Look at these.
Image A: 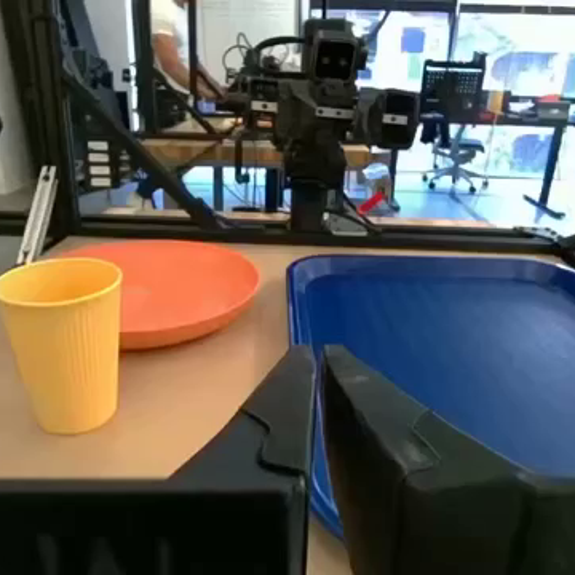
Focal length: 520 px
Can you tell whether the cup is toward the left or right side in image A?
Left

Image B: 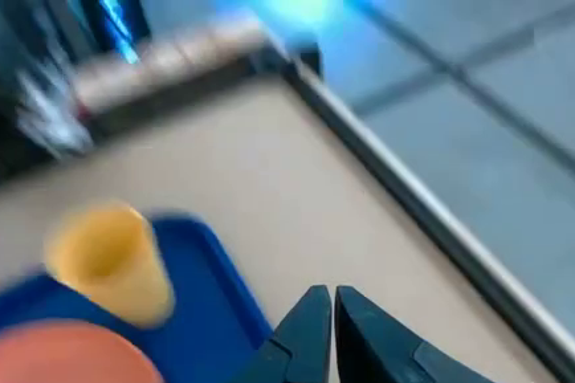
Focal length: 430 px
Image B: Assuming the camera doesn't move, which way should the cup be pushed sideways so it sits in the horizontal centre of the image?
Right

